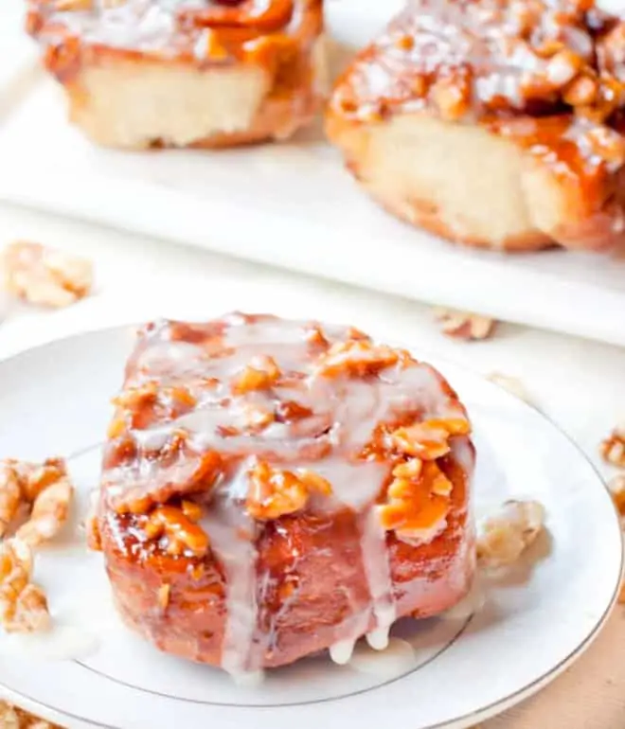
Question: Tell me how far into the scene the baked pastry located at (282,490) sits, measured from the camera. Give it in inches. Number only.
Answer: 17.3

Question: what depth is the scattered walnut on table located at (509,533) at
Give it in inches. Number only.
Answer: 19.1

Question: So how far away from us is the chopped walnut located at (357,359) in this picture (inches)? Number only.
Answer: 18.9

